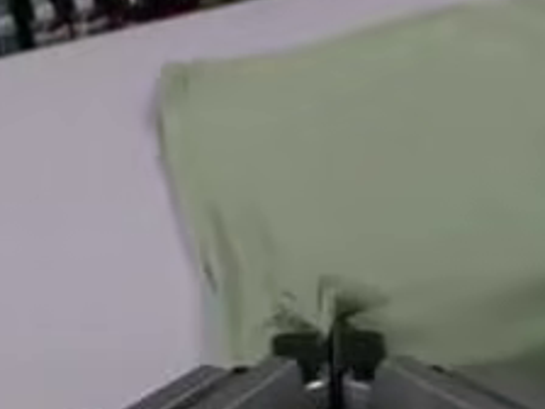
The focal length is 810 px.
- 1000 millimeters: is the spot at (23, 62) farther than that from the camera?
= no
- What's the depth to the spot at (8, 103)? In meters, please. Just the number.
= 0.580
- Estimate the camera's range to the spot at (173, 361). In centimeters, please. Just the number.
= 36.0
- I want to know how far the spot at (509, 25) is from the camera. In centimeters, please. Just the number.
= 52.0
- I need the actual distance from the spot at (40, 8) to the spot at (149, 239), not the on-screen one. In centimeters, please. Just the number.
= 103.8
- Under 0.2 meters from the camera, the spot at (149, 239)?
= no
